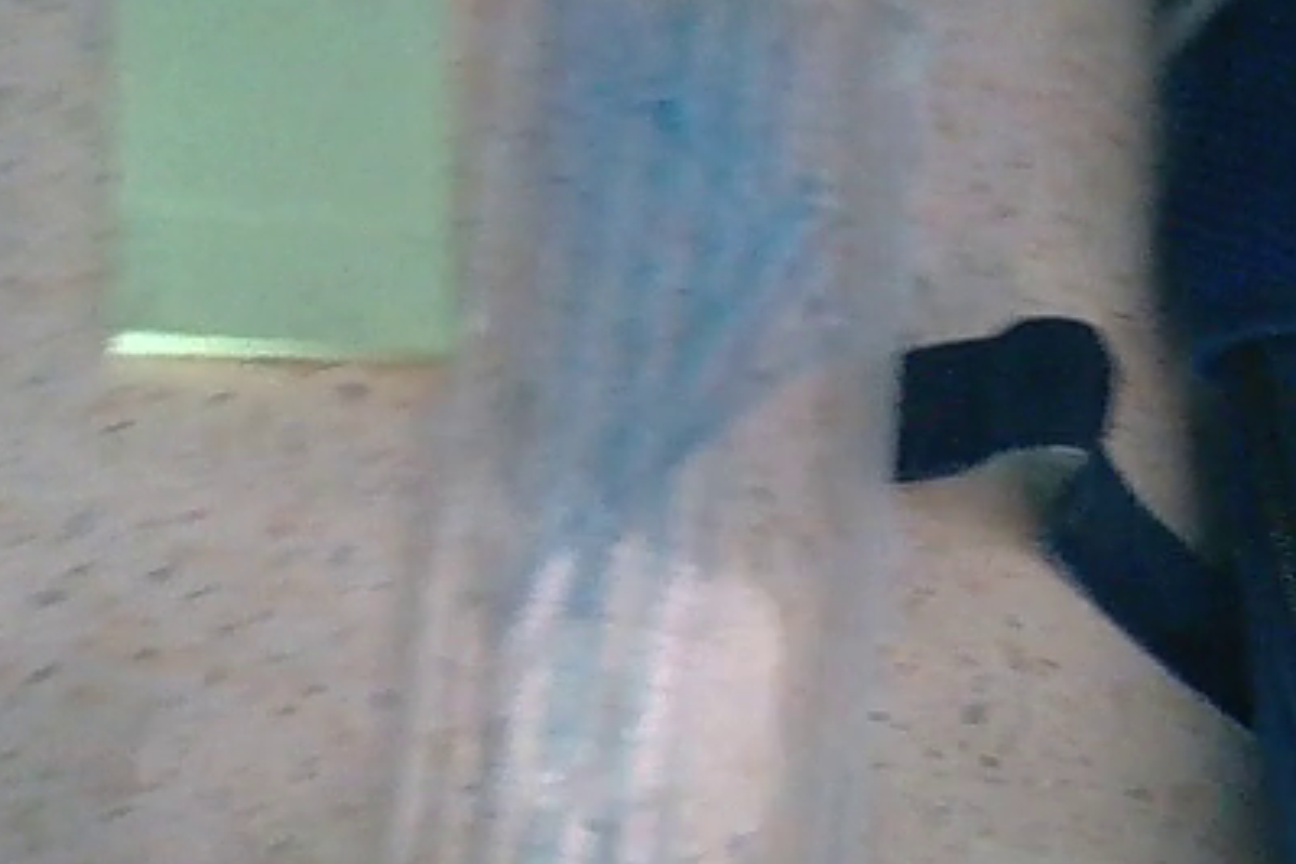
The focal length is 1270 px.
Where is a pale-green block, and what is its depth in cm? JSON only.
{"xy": [287, 105], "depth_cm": 19.6}
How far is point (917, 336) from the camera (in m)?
0.247
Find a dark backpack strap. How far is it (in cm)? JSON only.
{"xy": [1031, 401], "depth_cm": 21.6}
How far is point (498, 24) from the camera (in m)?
0.222
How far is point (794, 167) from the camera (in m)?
0.241
